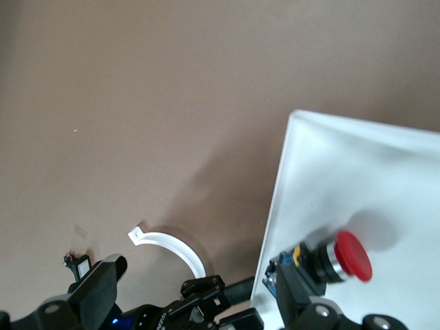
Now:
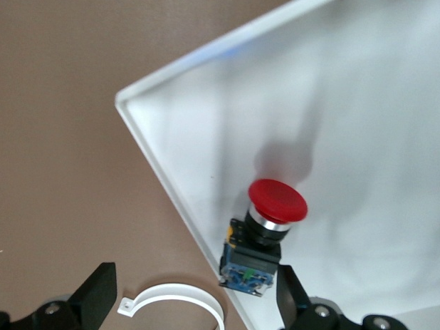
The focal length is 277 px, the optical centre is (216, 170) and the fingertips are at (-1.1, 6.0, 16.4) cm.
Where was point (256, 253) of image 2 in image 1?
[309, 280]
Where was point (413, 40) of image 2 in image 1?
out of view
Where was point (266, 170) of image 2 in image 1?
[355, 227]
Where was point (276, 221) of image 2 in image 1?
[345, 269]
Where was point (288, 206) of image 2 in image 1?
[361, 264]
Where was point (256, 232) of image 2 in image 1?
[322, 266]
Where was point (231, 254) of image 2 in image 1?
[288, 268]
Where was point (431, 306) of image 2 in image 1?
out of view
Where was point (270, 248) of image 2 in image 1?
[321, 282]
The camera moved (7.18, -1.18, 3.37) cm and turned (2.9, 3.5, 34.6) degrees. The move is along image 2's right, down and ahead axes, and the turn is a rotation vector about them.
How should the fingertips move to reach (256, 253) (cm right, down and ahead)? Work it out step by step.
Same point in image 1: (309, 280)
Lens distortion: small
Corrected for the turn = (309, 280) rotated by (-2.9, -3.5, -34.6) degrees = (342, 225)
Disparity in x = 342 − 256 = 86 px
Pixels from centre = 342 − 216 = 126 px
Depth = (focal length × move right − pixels from centre × move ahead) ÷ disparity = (277 × 7.18 − 126 × 3.37) ÷ 86 = (1988.86 − 424.62) ÷ 86 = 1564.24 ÷ 86 = 18.2 cm
Right of the camera = (x − centre x) × depth ÷ focal length = (256 − 216) × 18.2 ÷ 277 = 2.6 cm
Down from the camera = (y − centre y) × depth ÷ focal length = (253 − 170) × 18.2 ÷ 277 = 5.5 cm
Offset = (right, down, depth) − fingertips = (2.6, 5.5, 18.2) − (-1.1, 6.0, 16.4) = (3.7, -0.5, 1.8) cm
Is that point where the fingertips would close? no
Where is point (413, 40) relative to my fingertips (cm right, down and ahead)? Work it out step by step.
Same point in image 1: out of view, so can't triangulate
Depth by eye ≈ 15.3 cm
Right of the camera ≈ 11.0 cm
Down from the camera ≈ -7.3 cm
Offset = (right, down, depth) − fingertips = (11.0, -7.3, 15.3) − (-1.1, 6.0, 16.4) = (12.1, -13.3, -1.1) cm
Is that point where the fingertips would close? no
